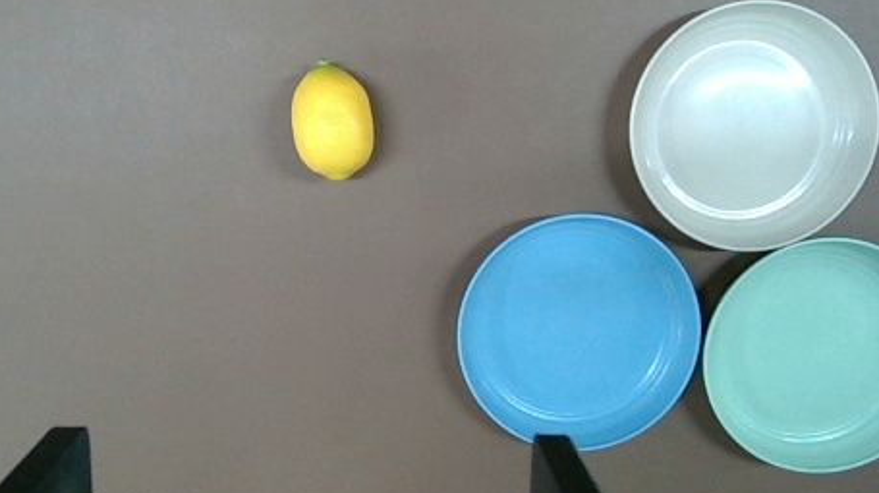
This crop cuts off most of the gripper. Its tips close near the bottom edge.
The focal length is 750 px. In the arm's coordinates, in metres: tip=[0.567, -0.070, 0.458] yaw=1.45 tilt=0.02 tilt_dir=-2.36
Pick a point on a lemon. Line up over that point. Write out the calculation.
Lemon: pixel (335, 126)
Where the gripper would land: (359, 222)
Gap right in the picture ~ -0.015 m
Gap up in the picture ~ 0.079 m
Picture right, in the arm's axes = (cos(yaw), sin(yaw)) = (cos(1.45), sin(1.45)) = (0.121, 0.993)
Picture up, in the arm's axes = (-sin(yaw), cos(yaw)) = (-0.993, 0.121)
Move = gap right * picture right + gap up * picture up = -0.015 * (0.121, 0.993) + 0.079 * (-0.993, 0.121) = (-0.080, -0.005) m
Goal = tip + move = (0.567, -0.070) + (-0.080, -0.005) = (0.487, -0.075) m
Length of the move = sqrt((-0.080)**2 + (-0.005)**2) = 0.080 m
Lined up before moving (within 0.02 m)? 0.080 >= 0.02, so no
